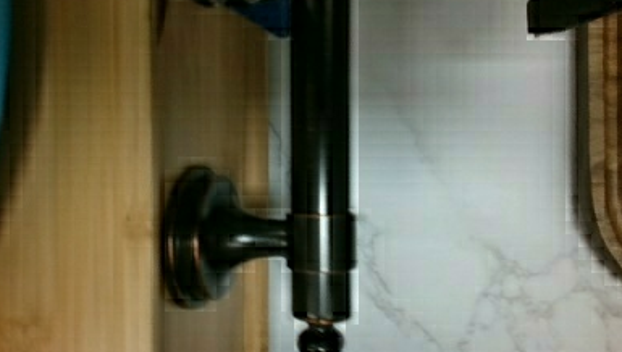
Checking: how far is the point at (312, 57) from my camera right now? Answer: 170 millimetres.
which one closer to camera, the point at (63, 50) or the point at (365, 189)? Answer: The point at (63, 50).
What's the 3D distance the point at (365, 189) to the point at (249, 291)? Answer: 78 millimetres.
